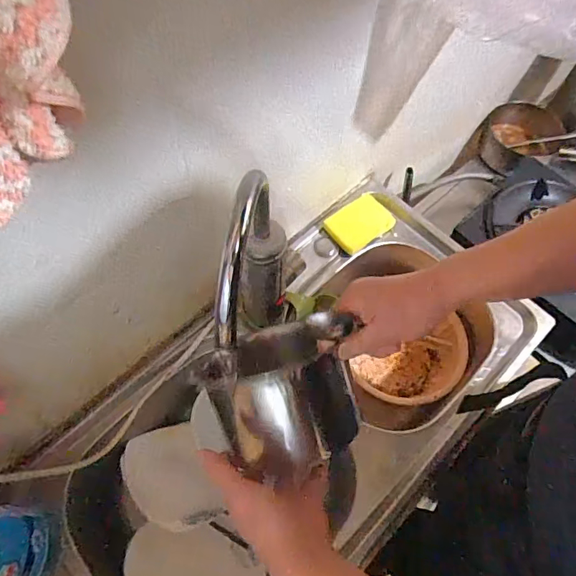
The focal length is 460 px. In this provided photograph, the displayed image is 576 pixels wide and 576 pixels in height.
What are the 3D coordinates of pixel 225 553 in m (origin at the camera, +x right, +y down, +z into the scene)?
(-0.084, 0.361, 0.623)

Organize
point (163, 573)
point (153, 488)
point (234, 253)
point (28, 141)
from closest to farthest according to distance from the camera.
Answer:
1. point (28, 141)
2. point (234, 253)
3. point (163, 573)
4. point (153, 488)

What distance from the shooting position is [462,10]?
0.51 meters

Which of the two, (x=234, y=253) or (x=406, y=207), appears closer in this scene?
(x=234, y=253)

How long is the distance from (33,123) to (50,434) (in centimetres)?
45.2

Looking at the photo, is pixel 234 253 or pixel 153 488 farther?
pixel 153 488

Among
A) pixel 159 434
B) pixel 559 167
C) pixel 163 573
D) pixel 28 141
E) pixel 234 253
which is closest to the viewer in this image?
pixel 28 141

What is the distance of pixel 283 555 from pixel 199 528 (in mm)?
316

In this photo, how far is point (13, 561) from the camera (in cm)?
45.6

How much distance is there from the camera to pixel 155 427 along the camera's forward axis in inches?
28.89

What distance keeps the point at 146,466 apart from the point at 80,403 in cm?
16.7

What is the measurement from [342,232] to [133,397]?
0.41 meters

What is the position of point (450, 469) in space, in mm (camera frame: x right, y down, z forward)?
(207, 231, 584)

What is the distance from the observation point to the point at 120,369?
2.013ft

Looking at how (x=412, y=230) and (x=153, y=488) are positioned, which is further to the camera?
(x=412, y=230)

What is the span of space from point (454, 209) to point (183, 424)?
813 mm

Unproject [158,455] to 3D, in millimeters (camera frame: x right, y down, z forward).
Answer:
(-200, 259, 708)

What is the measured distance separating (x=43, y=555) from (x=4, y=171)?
0.44 metres

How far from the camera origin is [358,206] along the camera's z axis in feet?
2.55

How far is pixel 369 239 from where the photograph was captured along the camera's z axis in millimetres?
776

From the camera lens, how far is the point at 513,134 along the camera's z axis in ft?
3.83

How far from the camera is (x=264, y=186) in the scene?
0.40 meters

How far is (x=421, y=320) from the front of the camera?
0.43 metres
